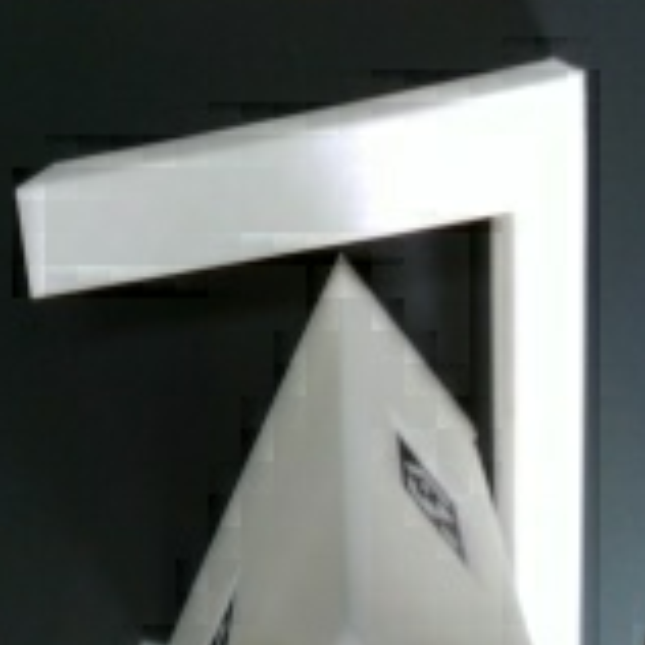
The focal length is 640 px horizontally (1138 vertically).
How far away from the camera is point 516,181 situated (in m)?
0.194

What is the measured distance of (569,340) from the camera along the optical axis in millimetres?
201

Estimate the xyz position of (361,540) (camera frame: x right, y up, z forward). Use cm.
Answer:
(0.7, -2.2, 11.8)

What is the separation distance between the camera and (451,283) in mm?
225

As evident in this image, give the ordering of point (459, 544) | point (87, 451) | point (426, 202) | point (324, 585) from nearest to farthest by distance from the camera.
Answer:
point (324, 585), point (459, 544), point (426, 202), point (87, 451)

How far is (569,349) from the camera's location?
201 mm

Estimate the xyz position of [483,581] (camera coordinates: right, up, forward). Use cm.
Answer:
(3.7, -3.4, 15.3)

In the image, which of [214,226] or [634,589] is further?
[634,589]

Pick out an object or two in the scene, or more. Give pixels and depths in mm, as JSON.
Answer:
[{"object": "cabinet", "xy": [349, 528], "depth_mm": 117}]

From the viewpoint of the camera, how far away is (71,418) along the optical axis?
9.45 inches

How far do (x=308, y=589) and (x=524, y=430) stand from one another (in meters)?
0.108

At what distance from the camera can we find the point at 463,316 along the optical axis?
0.227 m

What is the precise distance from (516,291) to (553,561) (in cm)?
5.2

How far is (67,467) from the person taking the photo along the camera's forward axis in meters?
0.243

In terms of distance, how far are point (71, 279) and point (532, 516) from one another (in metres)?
0.153

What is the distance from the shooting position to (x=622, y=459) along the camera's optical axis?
0.236m

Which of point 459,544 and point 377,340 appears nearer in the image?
point 459,544

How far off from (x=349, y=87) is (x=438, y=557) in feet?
0.347
